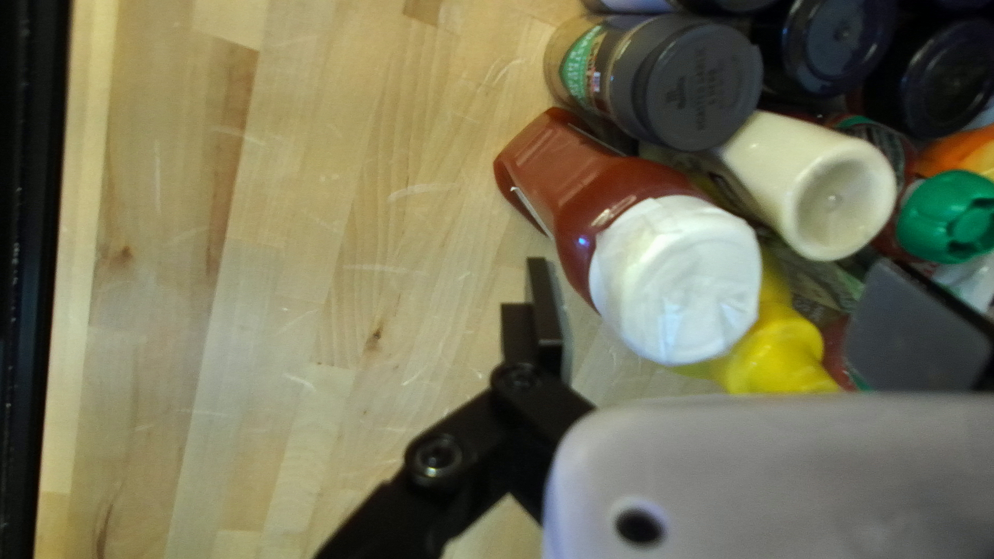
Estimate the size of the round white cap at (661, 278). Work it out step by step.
Actual size ≈ 5.3 cm
Opposite edges: (589, 271), (759, 288)
Size in the image = sqrt((759 - 589)^2 + (288 - 271)^2) = 171 px
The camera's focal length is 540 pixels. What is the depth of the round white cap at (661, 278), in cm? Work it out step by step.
Depth = focal length * actual size / size in the image = 540 * 5.3 / 171 = 16.7 cm
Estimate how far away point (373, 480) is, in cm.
36.8
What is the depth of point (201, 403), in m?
0.32
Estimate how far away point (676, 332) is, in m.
0.17
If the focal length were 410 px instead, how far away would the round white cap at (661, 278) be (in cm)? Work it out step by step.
Depth = focal length * actual size / size in the image = 410 * 5.3 / 171 = 12.7 cm
